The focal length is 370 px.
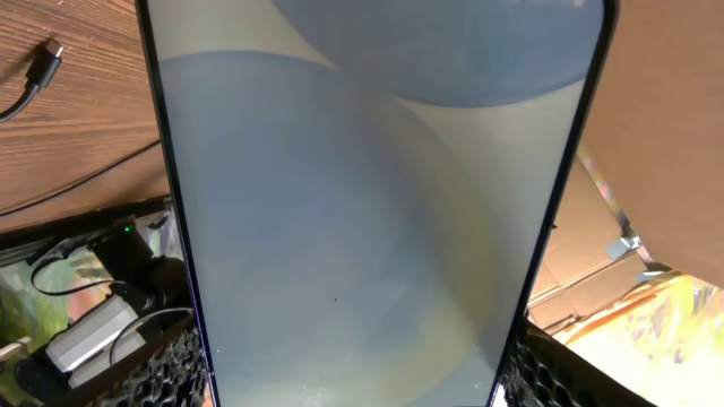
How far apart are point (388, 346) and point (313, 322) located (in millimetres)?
18

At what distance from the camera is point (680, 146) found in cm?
56.9

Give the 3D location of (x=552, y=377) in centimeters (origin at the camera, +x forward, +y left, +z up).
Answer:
(7.0, -3.6, -3.3)

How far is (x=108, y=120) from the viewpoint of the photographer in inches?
12.45

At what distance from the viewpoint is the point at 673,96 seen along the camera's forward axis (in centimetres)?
51.9

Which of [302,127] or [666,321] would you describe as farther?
[666,321]

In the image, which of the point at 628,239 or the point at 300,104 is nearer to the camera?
the point at 300,104

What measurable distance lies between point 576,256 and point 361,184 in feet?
3.540

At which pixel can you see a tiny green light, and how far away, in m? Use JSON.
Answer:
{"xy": [128, 228], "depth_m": 0.521}

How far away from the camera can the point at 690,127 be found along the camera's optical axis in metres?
0.525

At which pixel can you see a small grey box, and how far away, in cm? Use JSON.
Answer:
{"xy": [96, 334], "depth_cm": 52.7}

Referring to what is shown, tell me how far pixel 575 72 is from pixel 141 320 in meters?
0.595

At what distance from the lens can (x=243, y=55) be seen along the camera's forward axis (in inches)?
2.38

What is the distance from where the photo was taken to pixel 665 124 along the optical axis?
570 mm

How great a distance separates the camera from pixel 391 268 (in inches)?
3.04

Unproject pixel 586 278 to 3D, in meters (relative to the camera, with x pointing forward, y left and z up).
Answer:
(0.981, -0.600, -0.200)

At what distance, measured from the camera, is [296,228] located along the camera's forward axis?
2.89 inches

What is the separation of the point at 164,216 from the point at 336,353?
24.99 inches
